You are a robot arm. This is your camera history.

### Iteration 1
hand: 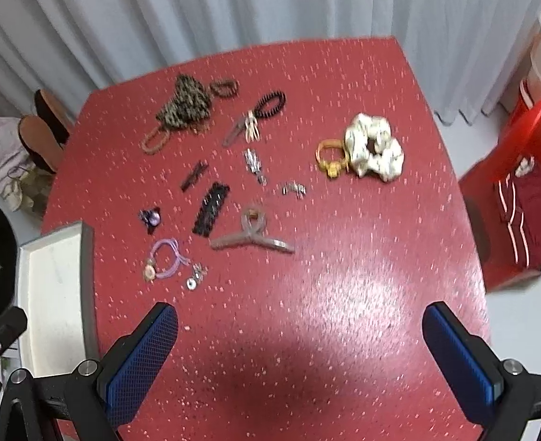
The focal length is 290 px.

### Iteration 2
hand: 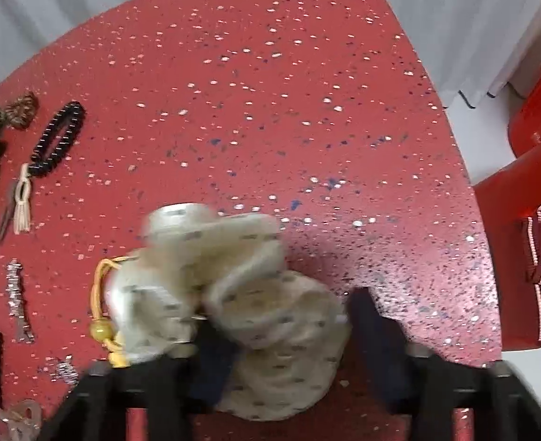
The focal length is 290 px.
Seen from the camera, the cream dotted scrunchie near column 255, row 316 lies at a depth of 9 centimeters.
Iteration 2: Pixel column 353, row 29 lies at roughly 17 centimeters from the camera.
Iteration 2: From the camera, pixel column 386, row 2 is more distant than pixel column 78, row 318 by 4 centimeters.
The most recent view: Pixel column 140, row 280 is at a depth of 8 centimeters.
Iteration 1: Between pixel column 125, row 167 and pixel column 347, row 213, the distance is 39 centimeters.
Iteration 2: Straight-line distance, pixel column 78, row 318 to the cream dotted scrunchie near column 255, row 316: 12 centimeters.
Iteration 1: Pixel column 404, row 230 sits 35 centimeters from the camera.
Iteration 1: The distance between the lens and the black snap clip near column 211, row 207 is 40 centimeters.
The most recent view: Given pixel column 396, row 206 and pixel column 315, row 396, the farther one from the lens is pixel column 396, row 206.
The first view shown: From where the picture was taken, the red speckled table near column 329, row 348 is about 31 centimeters away.
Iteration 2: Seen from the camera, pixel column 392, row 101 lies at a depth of 15 centimeters.
